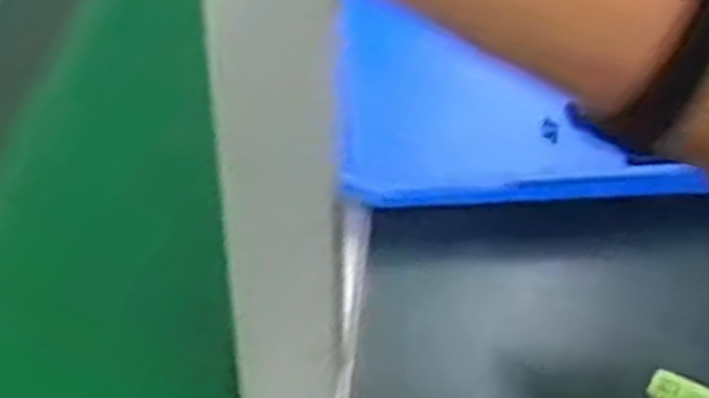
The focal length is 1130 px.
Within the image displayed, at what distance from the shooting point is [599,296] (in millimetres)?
612

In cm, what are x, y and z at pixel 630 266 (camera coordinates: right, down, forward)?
(14.5, 3.6, 61.0)

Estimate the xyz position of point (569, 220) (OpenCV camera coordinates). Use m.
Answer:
(0.113, 0.011, 0.609)

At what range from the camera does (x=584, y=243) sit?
2.001 feet

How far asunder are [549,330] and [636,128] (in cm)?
18.0

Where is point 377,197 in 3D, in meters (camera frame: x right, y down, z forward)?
(0.012, -0.001, 0.598)

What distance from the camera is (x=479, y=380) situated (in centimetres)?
61.6

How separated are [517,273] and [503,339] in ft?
0.12

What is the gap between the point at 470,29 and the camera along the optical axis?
43.5 centimetres

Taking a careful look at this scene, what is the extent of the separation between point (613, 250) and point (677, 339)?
0.06 m

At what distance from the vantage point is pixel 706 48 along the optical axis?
17.56 inches

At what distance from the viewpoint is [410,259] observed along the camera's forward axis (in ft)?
2.00

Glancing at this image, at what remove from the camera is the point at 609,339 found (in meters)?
0.61

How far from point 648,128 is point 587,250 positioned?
15.6 centimetres

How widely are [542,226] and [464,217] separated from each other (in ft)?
0.14

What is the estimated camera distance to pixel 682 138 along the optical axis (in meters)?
0.47

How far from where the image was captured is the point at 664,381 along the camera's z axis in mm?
506

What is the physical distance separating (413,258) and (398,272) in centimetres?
1.1
